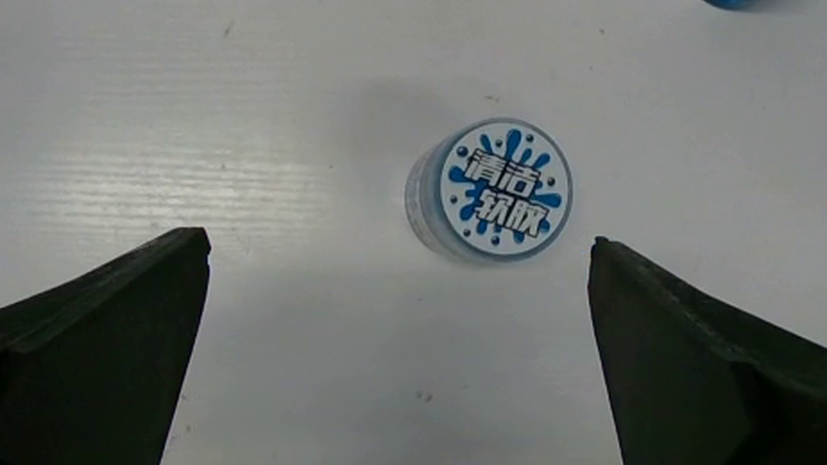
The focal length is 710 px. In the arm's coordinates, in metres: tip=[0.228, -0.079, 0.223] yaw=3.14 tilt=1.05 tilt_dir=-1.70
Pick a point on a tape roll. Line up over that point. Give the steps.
Tape roll: pixel (491, 190)
Going straight down, the gripper lands at: (322, 264)
Gap right in the picture ≈ 0.067 m
Gap up in the picture ≈ 0.031 m
Picture right, in the arm's axes = (cos(yaw), sin(yaw)) = (cos(3.14), sin(3.14)) = (-1.000, 0.002)
Picture up, in the arm's axes = (-sin(yaw), cos(yaw)) = (-0.002, -1.000)
Move = gap right · picture right + gap up · picture up = 0.067 · (-1.000, 0.002) + 0.031 · (-0.002, -1.000) = (-0.067, -0.031) m
Target = tip + move = (0.228, -0.079) + (-0.067, -0.031) = (0.161, -0.110) m
Distance to move = √((-0.067)² + (-0.031)²) = 0.074 m
Lined up to begin with (within 0.02 m)? 0.074 ≥ 0.02, so no
